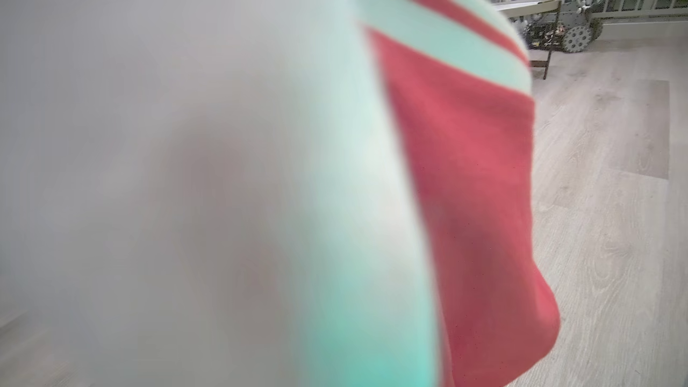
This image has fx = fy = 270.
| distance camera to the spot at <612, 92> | 55.7 in. |
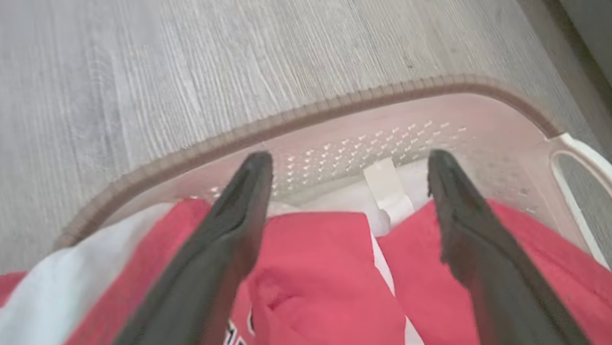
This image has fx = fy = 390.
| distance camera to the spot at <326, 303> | 9.4 in. |
